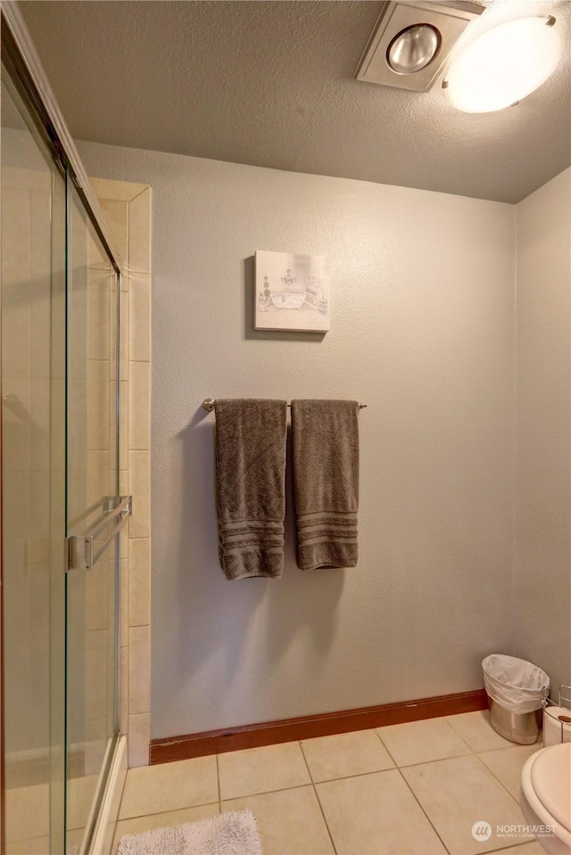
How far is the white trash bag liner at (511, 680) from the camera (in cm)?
153.4
